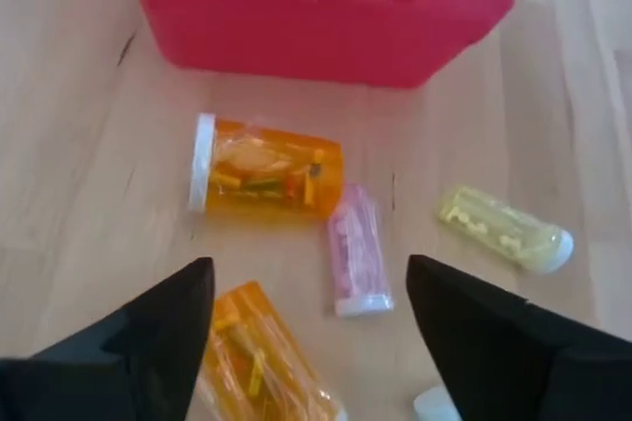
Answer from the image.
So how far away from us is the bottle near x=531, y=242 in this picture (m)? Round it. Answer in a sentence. Looking through the camera, the bottle near x=531, y=242 is about 0.20 metres away.
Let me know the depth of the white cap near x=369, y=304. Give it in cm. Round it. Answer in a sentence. The range from the camera to the white cap near x=369, y=304 is 16 centimetres.
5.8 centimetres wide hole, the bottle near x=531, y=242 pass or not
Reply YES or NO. YES
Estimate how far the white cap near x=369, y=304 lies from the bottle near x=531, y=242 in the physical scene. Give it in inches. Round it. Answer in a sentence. The segment joining the bottle near x=531, y=242 and the white cap near x=369, y=304 has a length of 4 inches.
